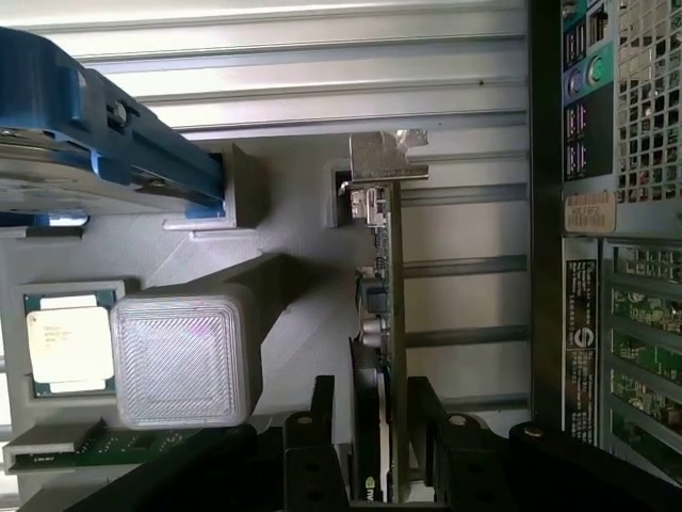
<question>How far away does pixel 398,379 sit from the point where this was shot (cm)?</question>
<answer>Estimated at 13.8 cm.</answer>
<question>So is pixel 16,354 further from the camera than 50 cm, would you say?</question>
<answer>no</answer>
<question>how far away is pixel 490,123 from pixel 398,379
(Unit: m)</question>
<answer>approx 0.156 m</answer>
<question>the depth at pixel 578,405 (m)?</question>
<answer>0.218 m, roughly.</answer>
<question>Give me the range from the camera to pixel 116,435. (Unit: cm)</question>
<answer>Somewhere near 22.1 cm.</answer>
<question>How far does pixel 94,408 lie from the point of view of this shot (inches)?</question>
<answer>Maybe 8.8 in.</answer>
